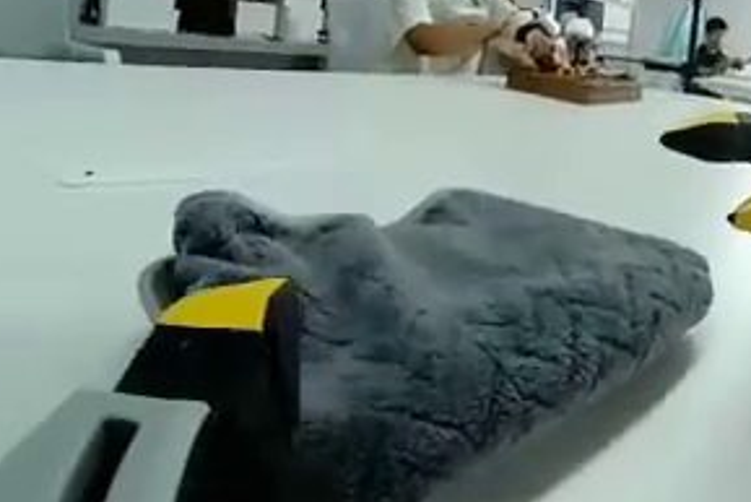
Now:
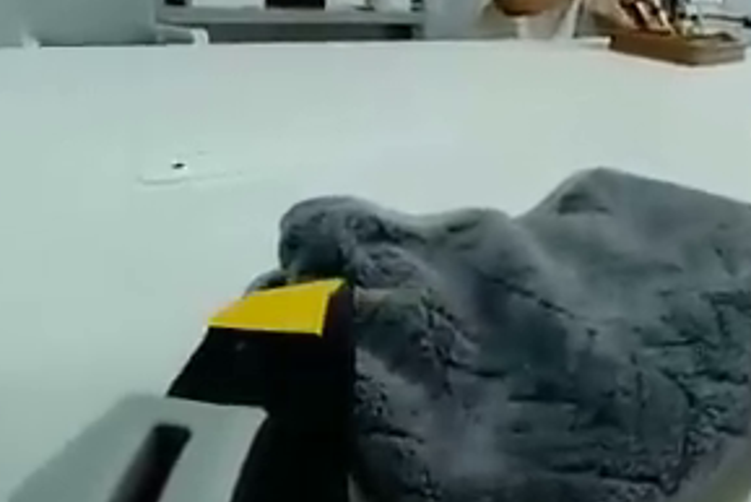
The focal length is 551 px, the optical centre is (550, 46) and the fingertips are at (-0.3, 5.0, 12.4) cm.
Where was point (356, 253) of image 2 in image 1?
[234, 238]
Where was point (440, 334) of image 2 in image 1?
[298, 307]
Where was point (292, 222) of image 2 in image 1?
[185, 210]
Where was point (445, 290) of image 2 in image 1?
[310, 275]
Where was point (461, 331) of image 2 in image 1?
[316, 306]
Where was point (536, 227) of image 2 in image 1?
[396, 232]
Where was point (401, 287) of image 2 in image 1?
[270, 268]
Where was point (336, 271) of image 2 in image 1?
[215, 252]
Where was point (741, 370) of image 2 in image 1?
[551, 350]
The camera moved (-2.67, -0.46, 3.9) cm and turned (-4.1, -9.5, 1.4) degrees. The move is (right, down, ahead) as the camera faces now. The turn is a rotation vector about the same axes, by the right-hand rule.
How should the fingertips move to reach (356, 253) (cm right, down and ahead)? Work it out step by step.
Same point in image 1: (234, 238)
Lens distortion: too large to triangulate
Depth by eye ≈ 17.3 cm
Right of the camera ≈ -6.7 cm
Down from the camera ≈ 7.2 cm
Offset = (right, down, depth) − fingertips = (-6.7, 7.2, 17.3) − (-0.3, 5.0, 12.4) = (-6.4, 2.2, 4.9) cm
Between the fingers? no
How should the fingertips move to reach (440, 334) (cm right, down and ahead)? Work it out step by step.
Same point in image 1: (298, 307)
Lens distortion: too large to triangulate
Depth by eye ≈ 15.1 cm
Right of the camera ≈ -3.4 cm
Down from the camera ≈ 8.9 cm
Offset = (right, down, depth) − fingertips = (-3.4, 8.9, 15.1) − (-0.3, 5.0, 12.4) = (-3.1, 3.9, 2.7) cm
Between the fingers? no
